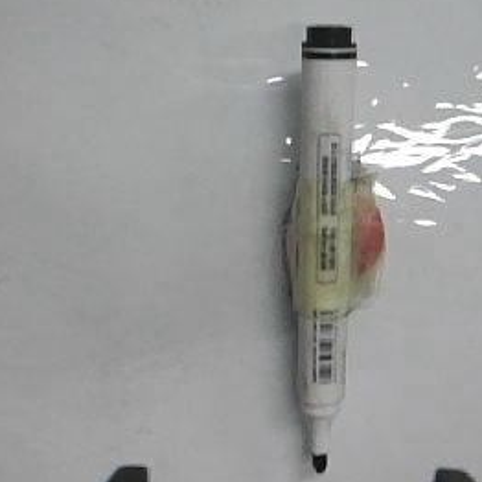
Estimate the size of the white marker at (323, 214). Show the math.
Actual span ≈ 13.6 cm
Endpoints: (321, 471), (325, 26)
Span in pixels = sqrt((325 - 321)^2 + (471 - 26)^2) = 445 px
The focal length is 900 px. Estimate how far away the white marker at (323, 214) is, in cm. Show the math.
Depth = focal length * actual span / span in pixels = 900 * 13.6 / 445 = 27.5 cm
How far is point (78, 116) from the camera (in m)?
0.27
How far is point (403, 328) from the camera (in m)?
0.29
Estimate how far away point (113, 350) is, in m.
0.29
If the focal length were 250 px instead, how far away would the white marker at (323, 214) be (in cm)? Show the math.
Depth = focal length * actual span / span in pixels = 250 * 13.6 / 445 = 7.6 cm
